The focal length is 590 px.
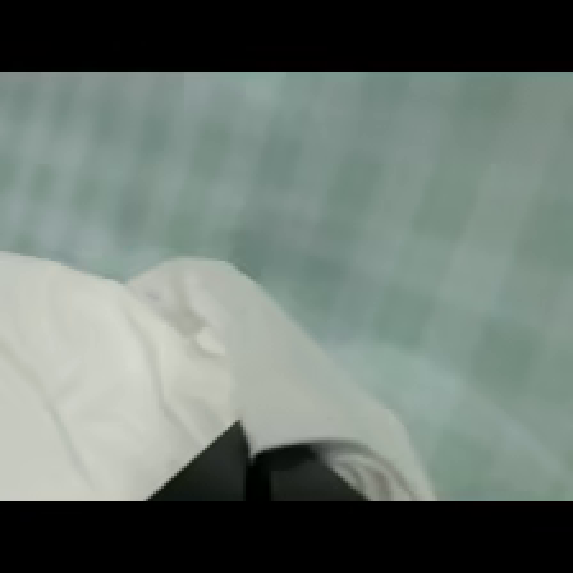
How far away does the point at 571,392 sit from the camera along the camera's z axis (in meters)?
0.383

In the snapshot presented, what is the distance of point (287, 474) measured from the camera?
0.145m
